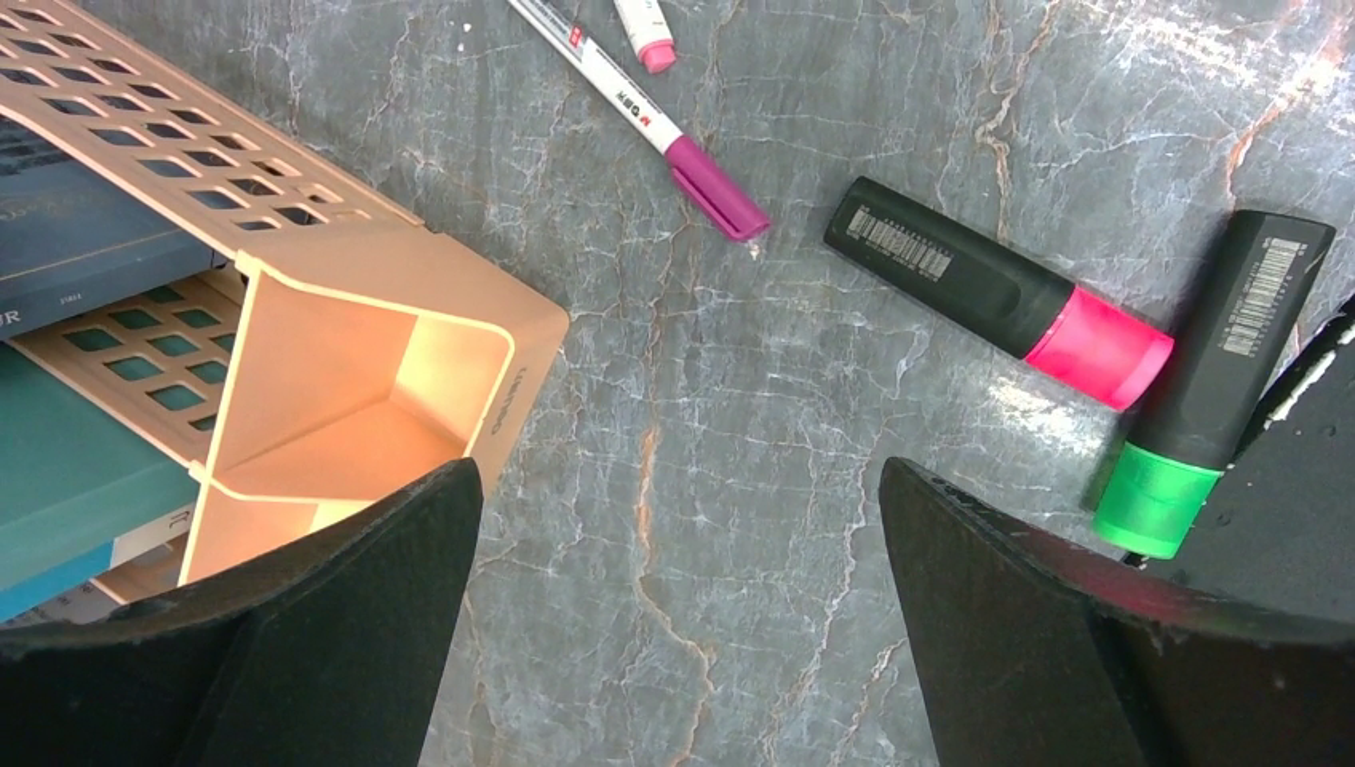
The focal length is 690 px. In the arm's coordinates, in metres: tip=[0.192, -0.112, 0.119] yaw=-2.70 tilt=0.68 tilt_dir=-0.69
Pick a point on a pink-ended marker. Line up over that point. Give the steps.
Pink-ended marker: pixel (646, 39)
Where the gripper would land: (781, 358)
Offset right in the image ≈ -0.045 m
Offset up in the image ≈ 0.106 m
Image right, in the arm's axes = (cos(yaw), sin(yaw)) = (cos(-2.70), sin(-2.70)) = (-0.904, -0.427)
Image up, in the arm's axes = (-sin(yaw), cos(yaw)) = (0.427, -0.904)
Move = offset right × image right + offset up × image up = -0.045 × (-0.904, -0.427) + 0.106 × (0.427, -0.904) = (0.086, -0.077) m
Goal = tip + move = (0.192, -0.112) + (0.086, -0.077) = (0.278, -0.189) m
Distance to move = √(0.086² + (-0.077)²) = 0.115 m
Lined up already (within 0.02 m)? 0.115 ≥ 0.02, so no
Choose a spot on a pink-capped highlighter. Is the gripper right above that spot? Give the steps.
Pink-capped highlighter: pixel (718, 195)
Where the gripper would land: (781, 358)
Offset right in the image ≈ -0.021 m
Offset up in the image ≈ 0.056 m
Image right, in the arm's axes = (cos(yaw), sin(yaw)) = (cos(-2.70), sin(-2.70)) = (-0.904, -0.427)
Image up, in the arm's axes = (-sin(yaw), cos(yaw)) = (0.427, -0.904)
Move = offset right × image right + offset up × image up = -0.021 × (-0.904, -0.427) + 0.056 × (0.427, -0.904) = (0.043, -0.042) m
Goal = tip + move = (0.192, -0.112) + (0.043, -0.042) = (0.235, -0.154) m
Distance to move = √(0.043² + (-0.042)²) = 0.060 m
Lined up (within 0.02 m)? 0.060 ≥ 0.02, so no
